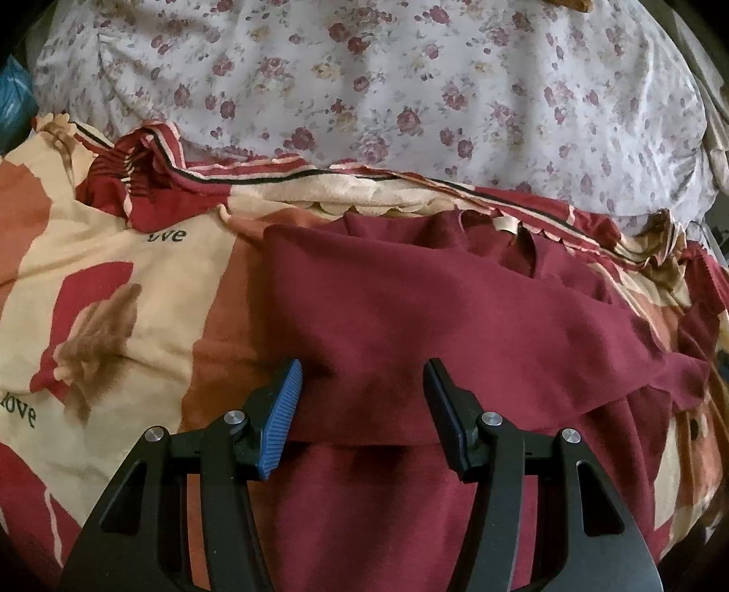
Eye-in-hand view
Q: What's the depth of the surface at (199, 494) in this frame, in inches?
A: 4.0 inches
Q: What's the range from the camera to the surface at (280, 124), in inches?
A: 9.6 inches
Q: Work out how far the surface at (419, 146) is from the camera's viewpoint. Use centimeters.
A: 26.3 centimeters
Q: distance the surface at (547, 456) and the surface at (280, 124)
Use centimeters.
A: 32.3 centimeters
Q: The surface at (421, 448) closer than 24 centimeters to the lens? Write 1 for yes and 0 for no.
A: 1
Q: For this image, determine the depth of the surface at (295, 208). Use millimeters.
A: 236 millimeters
